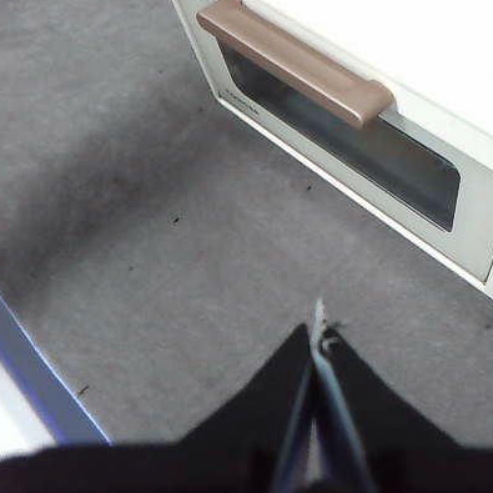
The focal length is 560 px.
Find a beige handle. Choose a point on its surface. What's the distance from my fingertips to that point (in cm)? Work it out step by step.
Where the fingertips would meet: at (316, 337), depth ≈ 13.4 cm
Beige handle: at (355, 99), depth ≈ 29.6 cm
Ahead = object depth - fingertip depth = 29.6 - 13.4 = 16.2 cm
Right of the fingertips ≈ 2.0 cm
Down from the fingertips ≈ -9.5 cm
Straight-line distance = √(ahead² + right² + down²) = √(16.2² + 2.0² + (-9.5)²) = 18.9 cm
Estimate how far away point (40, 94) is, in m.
0.593
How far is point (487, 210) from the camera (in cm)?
32.6
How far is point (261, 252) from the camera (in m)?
0.477
